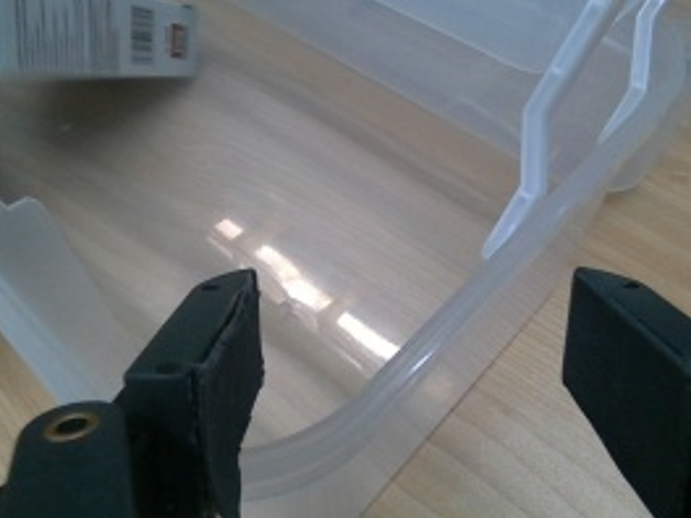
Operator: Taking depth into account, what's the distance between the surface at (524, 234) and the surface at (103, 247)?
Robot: About 19.2 cm.
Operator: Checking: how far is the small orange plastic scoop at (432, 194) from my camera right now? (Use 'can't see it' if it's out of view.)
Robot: can't see it
